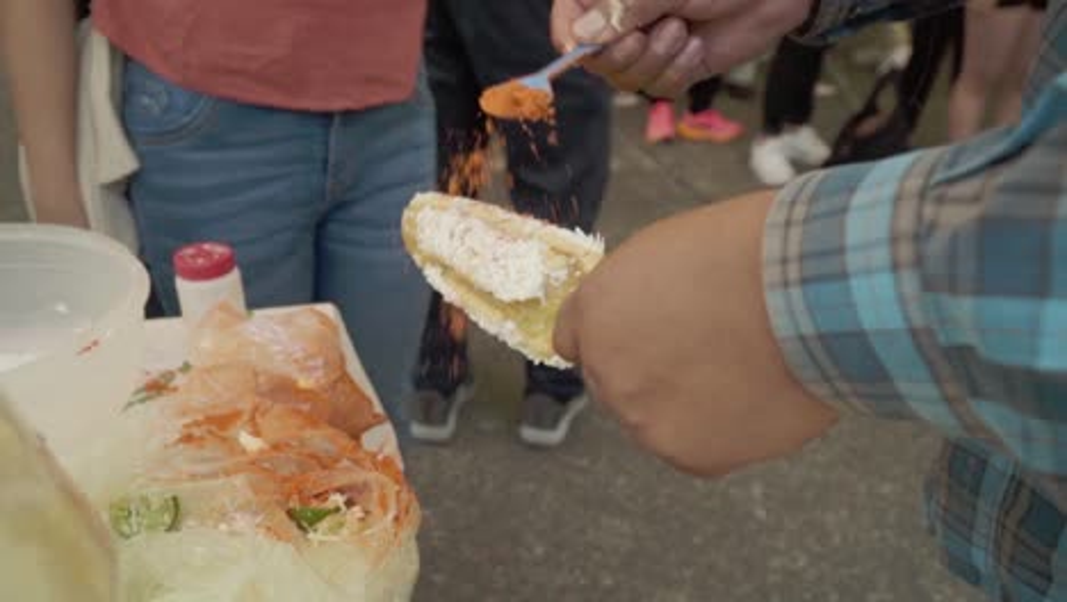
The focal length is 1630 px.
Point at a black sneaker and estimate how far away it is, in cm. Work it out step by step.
Pixel: (548, 418)
Endpoints: (520, 434), (587, 397)
Apparent size = √((587 − 520)² + (434 − 397)²) = 77 px
Physical size ≈ 13.5 cm
Depth = focal length × physical size ÷ apparent size = 1630 × 13.5 ÷ 77 = 285.8 cm
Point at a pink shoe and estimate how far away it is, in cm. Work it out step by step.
Pixel: (710, 126)
Endpoints: (678, 124), (744, 128)
Apparent size = √((744 − 678)² + (128 − 124)²) = 66 px
Physical size ≈ 17.3 cm
Depth = focal length × physical size ÷ apparent size = 1630 × 17.3 ÷ 66 = 427.3 cm
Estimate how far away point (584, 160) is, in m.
2.68
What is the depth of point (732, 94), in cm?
455.7
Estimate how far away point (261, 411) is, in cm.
160.9
